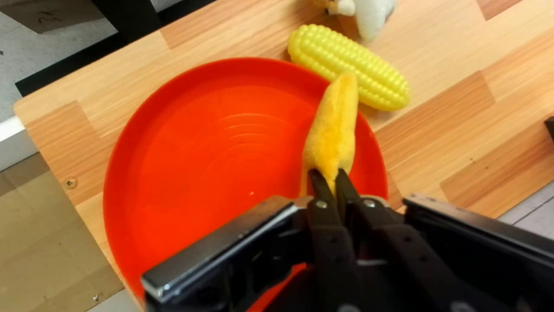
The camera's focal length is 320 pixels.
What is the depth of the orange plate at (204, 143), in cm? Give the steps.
Real size ≈ 16.3 cm
Edges: (104, 222), (324, 79)
Size in pixels = √((324 - 104)² + (222 - 79)²) = 262 px
Distance = focal length · real size / size in pixels = 320 · 16.3 / 262 = 19.9 cm
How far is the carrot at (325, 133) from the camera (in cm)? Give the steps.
Real size ≈ 2.5 cm
Edges: (309, 132), (355, 135)
Size in pixels = √((355 - 309)² + (135 - 132)²) = 46 px
Distance = focal length · real size / size in pixels = 320 · 2.5 / 46 = 17.4 cm
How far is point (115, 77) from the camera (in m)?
0.21
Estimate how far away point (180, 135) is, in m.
0.21
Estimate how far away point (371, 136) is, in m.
0.21
